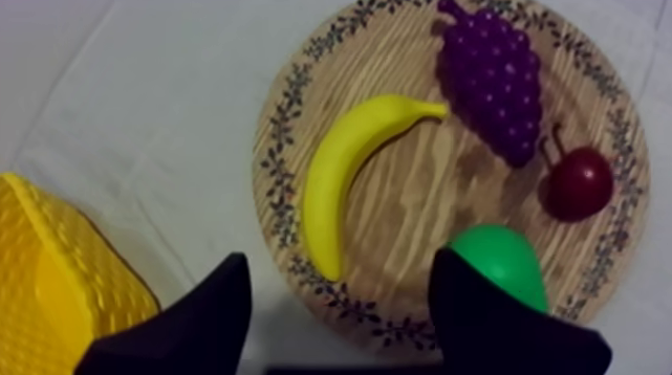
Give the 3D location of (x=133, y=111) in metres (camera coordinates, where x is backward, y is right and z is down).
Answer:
(-0.387, -0.214, -0.081)

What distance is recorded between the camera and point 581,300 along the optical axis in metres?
0.26

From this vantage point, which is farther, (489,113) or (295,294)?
(295,294)

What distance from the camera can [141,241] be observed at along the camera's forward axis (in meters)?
0.36

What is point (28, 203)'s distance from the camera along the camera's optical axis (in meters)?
0.26

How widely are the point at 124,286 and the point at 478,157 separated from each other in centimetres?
30.2

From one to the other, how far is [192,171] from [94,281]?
0.462 ft

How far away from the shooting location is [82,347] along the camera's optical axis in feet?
1.15

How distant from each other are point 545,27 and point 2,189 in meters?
0.52

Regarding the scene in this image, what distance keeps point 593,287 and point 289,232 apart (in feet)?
0.80

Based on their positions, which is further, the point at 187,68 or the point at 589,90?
the point at 187,68

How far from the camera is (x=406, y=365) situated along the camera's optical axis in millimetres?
279

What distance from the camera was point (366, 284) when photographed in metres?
0.30

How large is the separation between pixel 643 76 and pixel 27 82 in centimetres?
73.4

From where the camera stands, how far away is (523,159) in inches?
11.18

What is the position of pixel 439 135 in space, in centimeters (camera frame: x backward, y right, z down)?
(-31.5, 8.3, -4.1)

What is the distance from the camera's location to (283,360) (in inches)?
12.19

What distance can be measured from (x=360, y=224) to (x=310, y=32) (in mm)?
183

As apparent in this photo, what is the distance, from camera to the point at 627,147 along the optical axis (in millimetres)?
271

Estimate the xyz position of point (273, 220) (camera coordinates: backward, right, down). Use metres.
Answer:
(-0.319, -0.050, 0.026)
